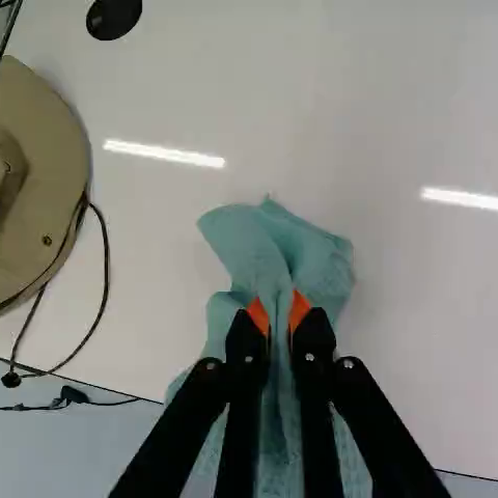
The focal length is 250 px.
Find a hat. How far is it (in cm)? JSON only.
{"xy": [12, 171], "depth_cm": 29.2}
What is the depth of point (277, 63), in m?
0.31
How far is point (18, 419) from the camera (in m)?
1.16
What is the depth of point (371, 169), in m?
0.28
